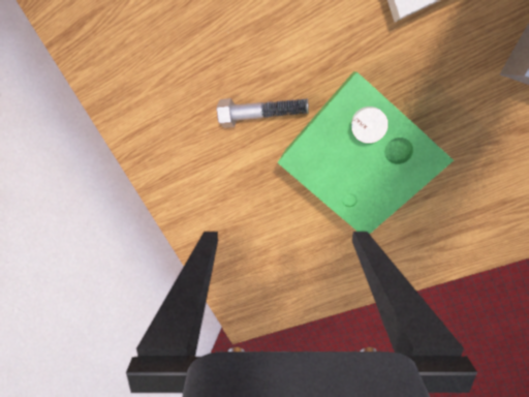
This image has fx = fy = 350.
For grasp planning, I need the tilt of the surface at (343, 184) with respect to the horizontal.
0 degrees
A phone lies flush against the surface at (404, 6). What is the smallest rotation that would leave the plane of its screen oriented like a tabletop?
1 degree
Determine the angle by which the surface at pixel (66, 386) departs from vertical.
0 degrees
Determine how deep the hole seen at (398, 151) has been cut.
15 mm
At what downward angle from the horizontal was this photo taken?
67 degrees
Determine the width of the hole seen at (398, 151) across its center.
29 mm
